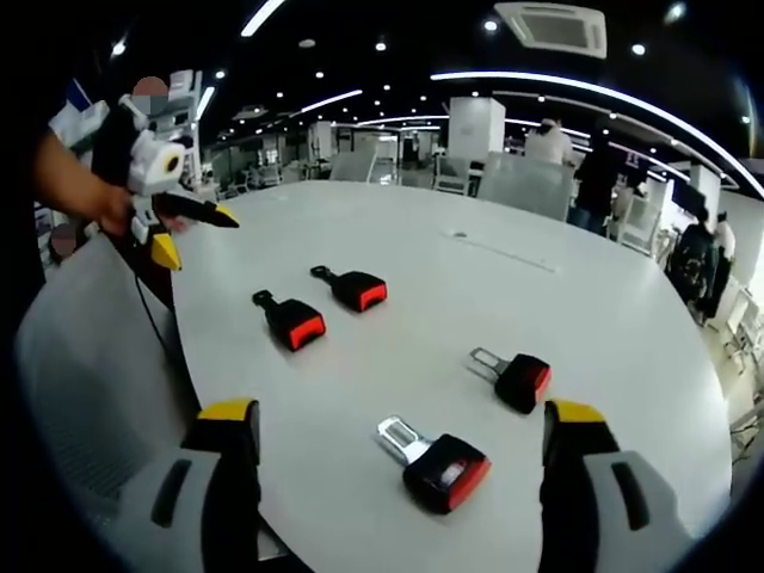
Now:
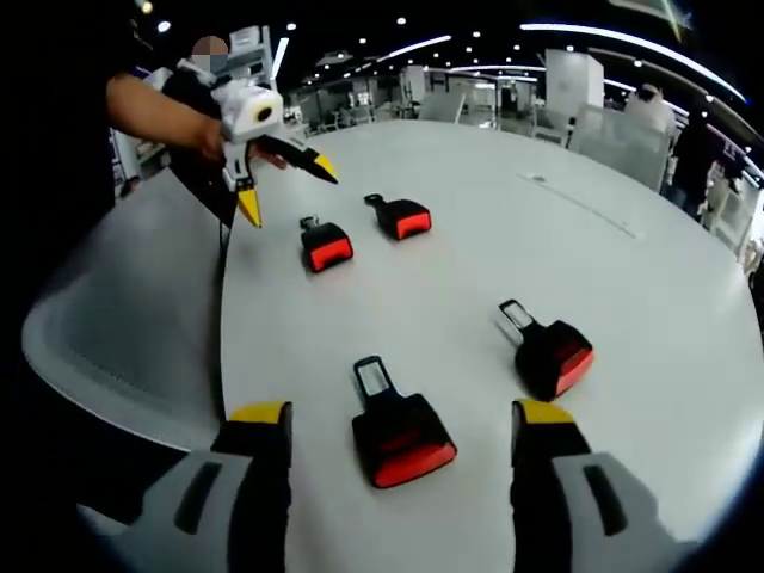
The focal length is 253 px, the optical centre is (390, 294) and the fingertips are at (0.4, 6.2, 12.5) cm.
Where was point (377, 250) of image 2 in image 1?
[343, 322]
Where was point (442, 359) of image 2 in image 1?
[442, 406]
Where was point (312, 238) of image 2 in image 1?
[284, 317]
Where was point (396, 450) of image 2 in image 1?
[454, 478]
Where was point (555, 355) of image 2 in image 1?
[524, 380]
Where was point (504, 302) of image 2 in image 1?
[472, 351]
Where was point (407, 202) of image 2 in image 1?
[359, 274]
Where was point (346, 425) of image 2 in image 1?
[397, 480]
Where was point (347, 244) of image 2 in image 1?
[321, 321]
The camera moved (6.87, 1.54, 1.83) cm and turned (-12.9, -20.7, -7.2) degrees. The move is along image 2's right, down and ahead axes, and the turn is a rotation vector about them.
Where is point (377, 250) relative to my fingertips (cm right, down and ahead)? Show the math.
In image 1: (343, 322)
Lens distortion: small
With the camera's turn undone = (343, 322) rotated by (12.9, 20.7, 7.2) degrees = (436, 264)
Disparity in x = 436 - 377 = 59 px
Pixels from centre = 436 - 390 = 46 px
Depth = (focal length * move right - pixels from centre * move ahead) / disparity = (253 * 6.87 - 46 * 1.83) / 59 = (1738.11 - 84.18) / 59 = 1653.93 / 59 = 28.0 cm
Right of the camera = (x - centre x) * depth / focal length = (377 - 390) * 28.0 / 253 = -1.4 cm
Down from the camera = (y - centre y) * depth / focal length = (250 - 294) * 28.0 / 253 = -4.9 cm
From the fingertips = (right, down, depth) - fingertips = (-1.4, -4.9, 28.0) - (0.4, 6.2, 12.5) = (-1.8, -11.1, 15.5) cm
Between the fingers? no
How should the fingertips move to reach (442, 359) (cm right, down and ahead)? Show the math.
In image 1: (442, 406)
Lens distortion: small
With the camera's turn undone = (442, 406) rotated by (12.9, 20.7, 7.2) degrees = (528, 365)
Disparity in x = 528 - 442 = 86 px
Pixels from centre = 528 - 390 = 138 px
Depth = (focal length * move right - pixels from centre * move ahead) / disparity = (253 * 6.87 - 138 * 1.83) / 86 = (1738.11 - 252.54) / 86 = 1485.57 / 86 = 17.3 cm
Right of the camera ~ 3.7 cm
Down from the camera ~ 4.6 cm
From the fingertips = (right, down, depth) - fingertips = (3.7, 4.6, 17.3) - (0.4, 6.2, 12.5) = (3.3, -1.6, 4.8) cm
Between the fingers? no
